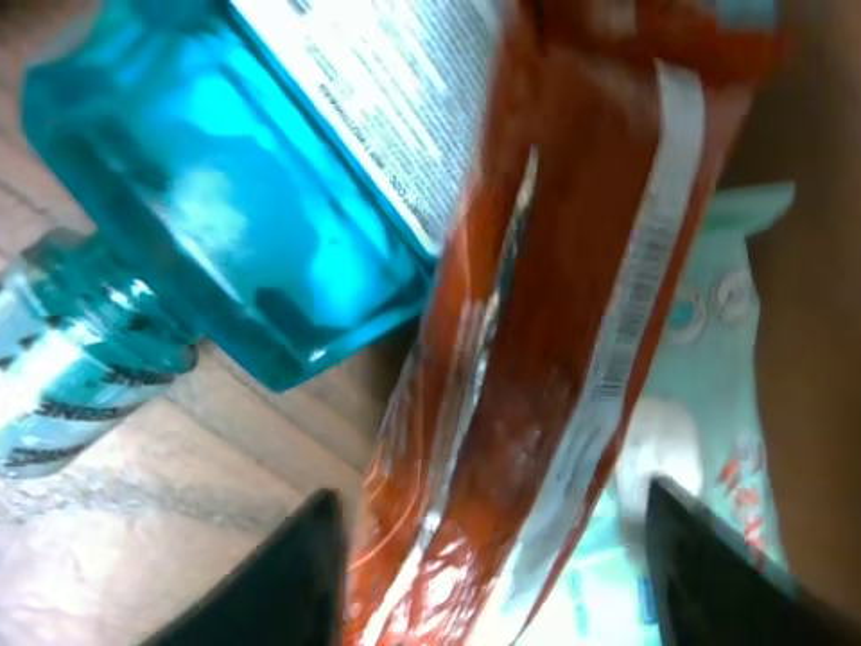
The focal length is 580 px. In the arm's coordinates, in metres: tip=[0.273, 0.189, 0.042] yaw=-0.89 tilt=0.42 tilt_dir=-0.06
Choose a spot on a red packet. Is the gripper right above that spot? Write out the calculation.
Red packet: at (540, 323)
Where the gripper would land: (479, 534)
Gap right in the image ≈ 0.007 m
Gap up in the image ≈ 0.036 m
Image right, in the arm's axes = (cos(yaw), sin(yaw)) = (cos(-0.89), sin(-0.89)) = (0.629, -0.777)
Image up, in the arm's axes = (-sin(yaw), cos(yaw)) = (0.777, 0.629)
Move = gap right × image right + gap up × image up = 0.007 × (0.629, -0.777) + 0.036 × (0.777, 0.629) = (0.032, 0.017) m
Target = tip + move = (0.273, 0.189) + (0.032, 0.017) = (0.305, 0.206) m
Length of the move = √(0.032² + 0.017²) = 0.036 m
Lined up (within 0.02 m)? 0.036 ≥ 0.02, so no
